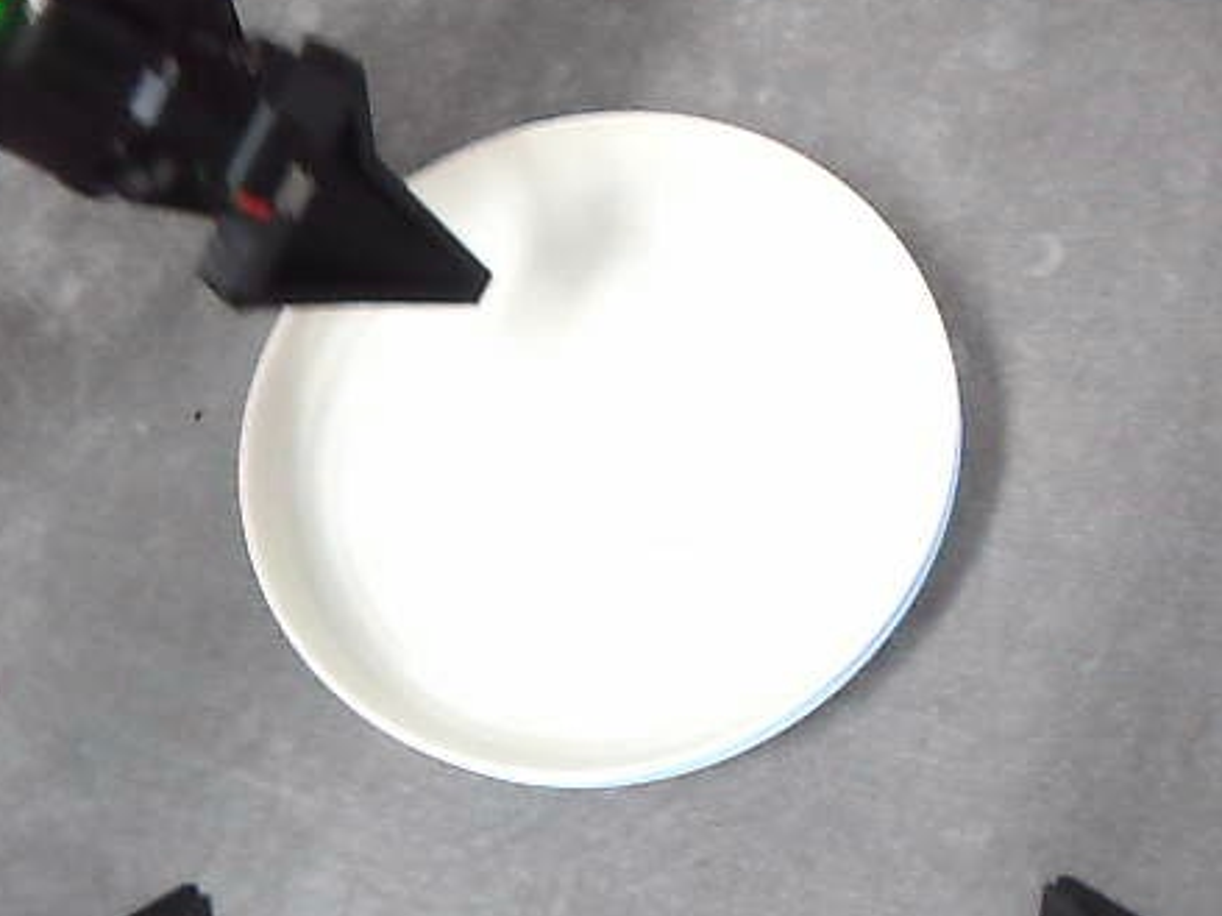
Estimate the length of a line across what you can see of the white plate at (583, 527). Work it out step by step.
Real size ≈ 20.6 cm
Edges: (359, 711), (854, 195)
Size in the image = √((854 - 359)² + (711 - 195)²) = 715 px
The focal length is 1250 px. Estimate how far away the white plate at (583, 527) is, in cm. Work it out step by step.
Depth = focal length · real size / size in the image = 1250 · 20.6 / 715 = 36.0 cm
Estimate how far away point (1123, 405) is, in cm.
35.5
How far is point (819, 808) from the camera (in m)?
0.336
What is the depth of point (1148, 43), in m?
0.393
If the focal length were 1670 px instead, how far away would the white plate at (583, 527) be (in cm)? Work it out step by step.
Depth = focal length · real size / size in the image = 1670 · 20.6 / 715 = 48.1 cm
